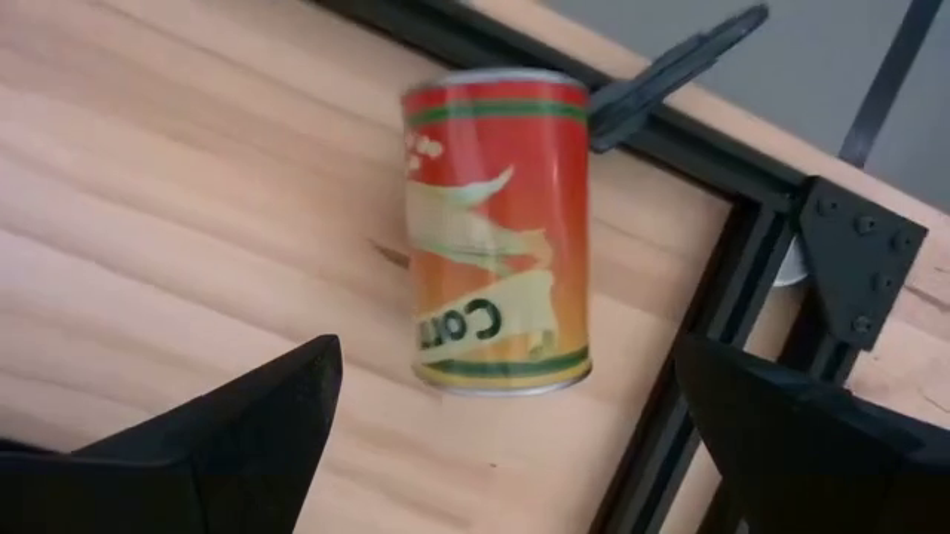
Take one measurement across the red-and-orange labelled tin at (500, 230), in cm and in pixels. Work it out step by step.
Actual size ≈ 5.7 cm
Edges: (407, 232), (587, 230)
Size in the image = sqrt((587 - 407)^2 + (232 - 230)^2) = 180 px
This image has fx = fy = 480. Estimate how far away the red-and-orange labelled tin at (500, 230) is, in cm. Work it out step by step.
Depth = focal length * actual size / size in the image = 480 * 5.7 / 180 = 15.2 cm
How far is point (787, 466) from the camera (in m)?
0.076
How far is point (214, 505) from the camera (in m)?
0.063
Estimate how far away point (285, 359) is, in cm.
9.1
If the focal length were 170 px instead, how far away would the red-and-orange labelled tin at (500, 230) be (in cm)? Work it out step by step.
Depth = focal length * actual size / size in the image = 170 * 5.7 / 180 = 5.4 cm
